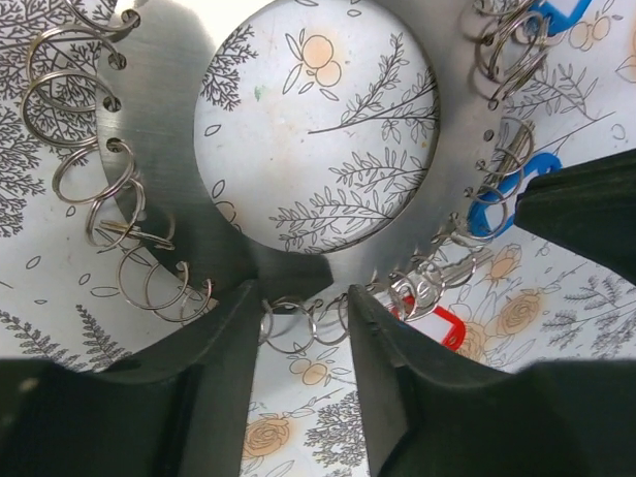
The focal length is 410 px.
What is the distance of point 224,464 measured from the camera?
0.09 metres

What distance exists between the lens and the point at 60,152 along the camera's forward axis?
0.12m

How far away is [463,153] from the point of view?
0.16 metres

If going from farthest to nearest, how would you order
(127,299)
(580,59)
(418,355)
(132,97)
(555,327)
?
(555,327)
(580,59)
(127,299)
(132,97)
(418,355)

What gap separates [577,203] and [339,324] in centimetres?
10.6

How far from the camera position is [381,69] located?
5.36 inches

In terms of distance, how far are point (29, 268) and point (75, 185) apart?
33 mm

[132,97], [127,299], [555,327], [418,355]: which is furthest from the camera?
[555,327]

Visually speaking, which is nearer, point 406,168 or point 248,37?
point 248,37

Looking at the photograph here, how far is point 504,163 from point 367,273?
0.239 feet

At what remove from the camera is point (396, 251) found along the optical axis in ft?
0.56

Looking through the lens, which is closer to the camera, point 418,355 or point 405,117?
point 418,355

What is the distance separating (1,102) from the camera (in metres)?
0.10

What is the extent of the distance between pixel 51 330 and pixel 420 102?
15.3 centimetres

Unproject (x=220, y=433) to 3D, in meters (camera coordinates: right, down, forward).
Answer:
(-0.020, 0.040, 0.082)

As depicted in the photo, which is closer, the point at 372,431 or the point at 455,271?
the point at 372,431

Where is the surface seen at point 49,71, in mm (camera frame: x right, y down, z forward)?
(-72, -45, 106)

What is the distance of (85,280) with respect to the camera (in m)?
0.13

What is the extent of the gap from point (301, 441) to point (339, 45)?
18.2 centimetres

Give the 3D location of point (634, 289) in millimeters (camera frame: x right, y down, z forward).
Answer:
(190, 31, 245)

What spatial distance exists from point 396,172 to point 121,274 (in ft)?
0.35

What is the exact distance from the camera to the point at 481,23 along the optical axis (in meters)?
0.14

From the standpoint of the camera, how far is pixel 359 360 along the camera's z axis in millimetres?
112
